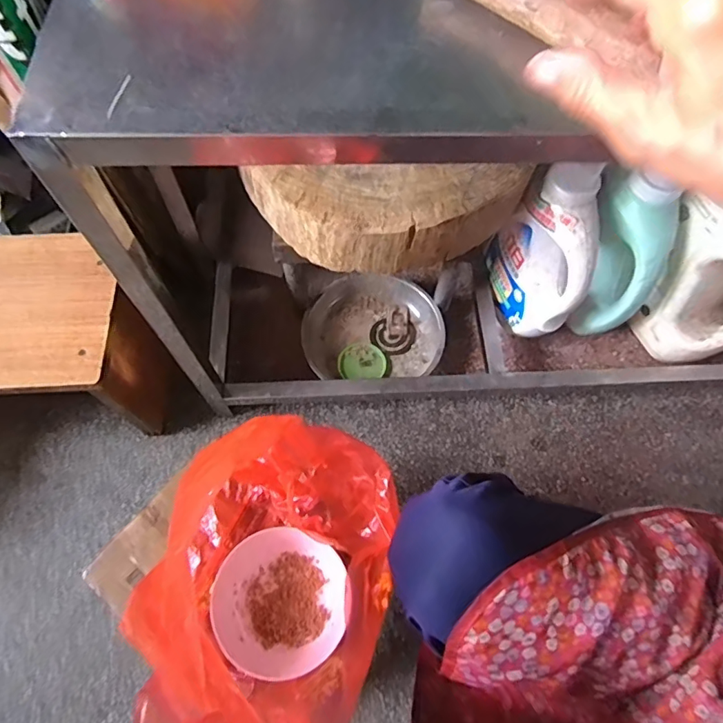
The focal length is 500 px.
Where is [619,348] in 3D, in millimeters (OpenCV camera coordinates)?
(413, -22, 807)

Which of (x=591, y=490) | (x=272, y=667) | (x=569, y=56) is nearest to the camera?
(x=569, y=56)

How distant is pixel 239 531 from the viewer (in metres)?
0.479

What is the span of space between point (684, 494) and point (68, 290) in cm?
85.3

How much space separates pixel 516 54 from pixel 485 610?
13.88 inches

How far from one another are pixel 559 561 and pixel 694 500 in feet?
1.740

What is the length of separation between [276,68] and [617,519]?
40.5 centimetres

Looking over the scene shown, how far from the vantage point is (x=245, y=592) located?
44.9cm

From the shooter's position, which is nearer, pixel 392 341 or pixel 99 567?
pixel 99 567

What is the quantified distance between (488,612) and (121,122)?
0.360m

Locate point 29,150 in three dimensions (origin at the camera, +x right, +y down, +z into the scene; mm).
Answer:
(-192, -122, 292)

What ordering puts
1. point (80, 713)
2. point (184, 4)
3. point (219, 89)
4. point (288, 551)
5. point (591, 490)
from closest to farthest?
point (219, 89) < point (184, 4) < point (288, 551) < point (80, 713) < point (591, 490)

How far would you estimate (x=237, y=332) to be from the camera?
30.73 inches

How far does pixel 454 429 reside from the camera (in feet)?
2.439

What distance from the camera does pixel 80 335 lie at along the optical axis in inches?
21.50

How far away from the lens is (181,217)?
0.664m

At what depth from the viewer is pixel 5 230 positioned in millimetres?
632

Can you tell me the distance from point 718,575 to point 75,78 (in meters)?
0.581

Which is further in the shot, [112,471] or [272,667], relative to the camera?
[112,471]

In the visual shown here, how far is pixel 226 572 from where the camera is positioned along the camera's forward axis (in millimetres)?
446

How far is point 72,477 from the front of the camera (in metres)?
0.692

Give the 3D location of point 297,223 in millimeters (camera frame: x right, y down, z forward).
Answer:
(-71, -153, 560)

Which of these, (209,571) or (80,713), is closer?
(209,571)
